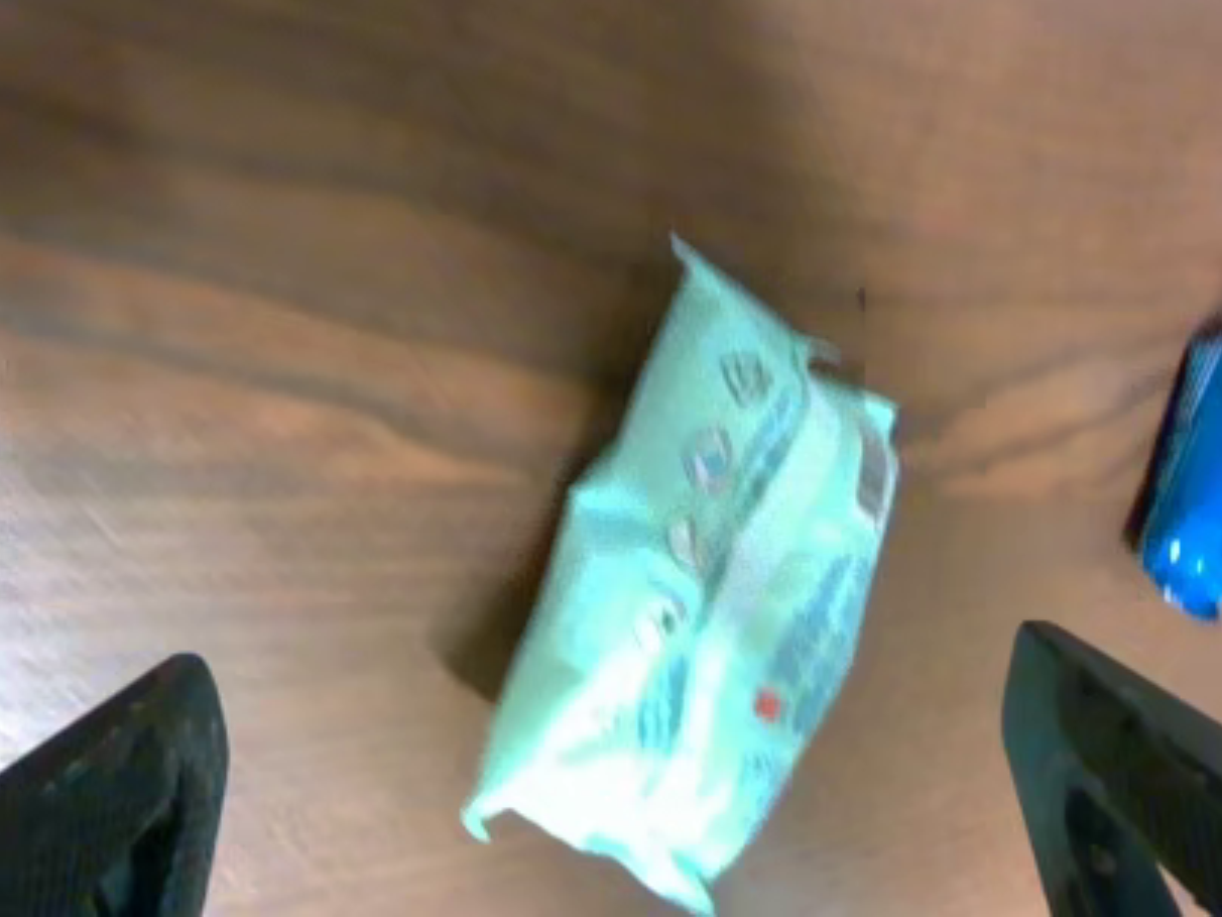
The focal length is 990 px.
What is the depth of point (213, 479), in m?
0.17
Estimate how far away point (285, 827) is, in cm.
18.4
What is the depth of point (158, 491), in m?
0.16
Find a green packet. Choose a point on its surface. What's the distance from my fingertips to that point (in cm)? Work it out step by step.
Where the fingertips would meet: pixel (588, 729), depth ≈ 9.5 cm
Green packet: pixel (697, 618), depth ≈ 18.9 cm
Ahead = object depth − fingertip depth = 18.9 − 9.5 = 9.4 cm
Right of the fingertips ≈ 2.1 cm
Down from the fingertips ≈ 1.3 cm
Straight-line distance = √(ahead² + right² + down²) = √(9.4² + 2.1² + 1.3²) = 9.7 cm
